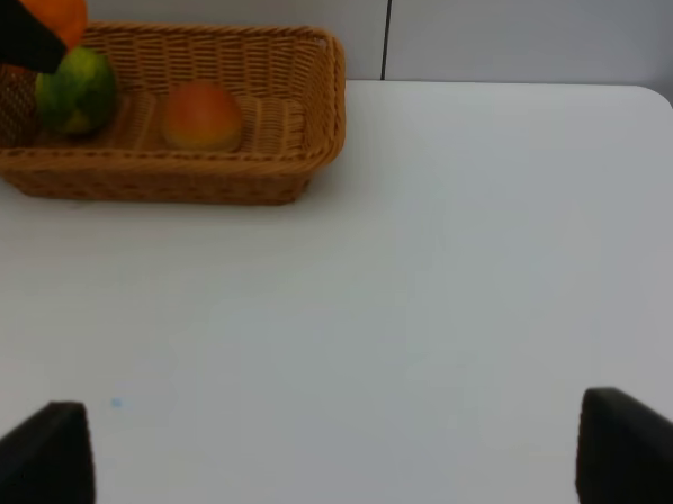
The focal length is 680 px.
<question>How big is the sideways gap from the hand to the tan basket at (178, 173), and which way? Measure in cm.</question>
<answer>9.2 cm to the left, approximately.</answer>
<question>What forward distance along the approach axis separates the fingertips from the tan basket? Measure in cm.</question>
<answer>Roughly 39.4 cm ahead of the tips.</answer>
